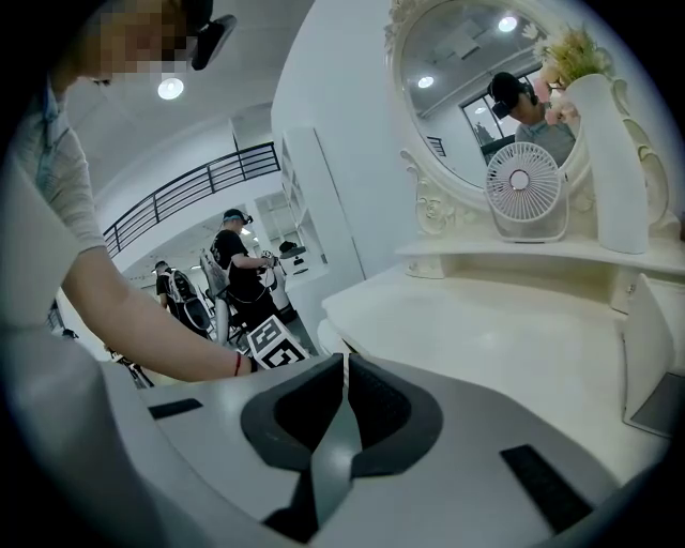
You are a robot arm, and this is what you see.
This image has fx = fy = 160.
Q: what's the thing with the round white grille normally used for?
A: it's a fan, normally used to blow air and cool people down.
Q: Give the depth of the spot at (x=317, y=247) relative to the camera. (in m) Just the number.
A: 1.78
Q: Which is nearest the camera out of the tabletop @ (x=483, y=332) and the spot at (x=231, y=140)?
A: tabletop @ (x=483, y=332)
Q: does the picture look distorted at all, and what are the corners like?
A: yes, it has a curved fisheye look and the corners are black.
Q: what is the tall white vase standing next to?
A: it's standing next to the small white fan, in front of the mirror.
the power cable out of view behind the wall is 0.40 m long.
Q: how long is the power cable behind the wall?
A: the power cable behind the wall is 0.40 m long.
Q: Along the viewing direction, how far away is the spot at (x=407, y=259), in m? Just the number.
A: 0.50
